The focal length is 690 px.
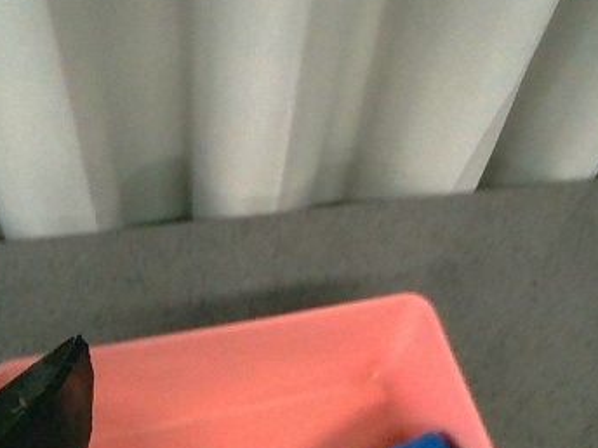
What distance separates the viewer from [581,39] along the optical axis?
1.698 feet

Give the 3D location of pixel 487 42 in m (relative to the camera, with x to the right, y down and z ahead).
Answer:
(0.128, -0.123, 0.462)

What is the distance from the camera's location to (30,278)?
513mm

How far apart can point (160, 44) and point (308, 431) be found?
0.884 ft

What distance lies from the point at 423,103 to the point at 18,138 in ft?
0.931

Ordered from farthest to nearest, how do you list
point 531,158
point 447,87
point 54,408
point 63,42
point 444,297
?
point 531,158 > point 444,297 > point 447,87 > point 63,42 > point 54,408

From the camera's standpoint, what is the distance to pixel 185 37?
444 mm

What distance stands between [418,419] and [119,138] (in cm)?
27.6

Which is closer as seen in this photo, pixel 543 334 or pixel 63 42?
pixel 63 42

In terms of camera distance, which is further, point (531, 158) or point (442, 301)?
point (531, 158)

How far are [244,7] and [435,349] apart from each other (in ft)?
0.761

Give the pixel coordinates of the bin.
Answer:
[233,388]

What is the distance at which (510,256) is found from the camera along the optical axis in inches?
22.82

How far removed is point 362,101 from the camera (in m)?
0.515

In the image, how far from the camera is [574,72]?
540 mm

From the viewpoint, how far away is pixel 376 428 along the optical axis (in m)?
0.464

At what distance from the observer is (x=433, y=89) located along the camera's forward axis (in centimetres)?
50.3

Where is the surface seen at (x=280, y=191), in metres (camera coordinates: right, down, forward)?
(-0.014, -0.025, 0.545)
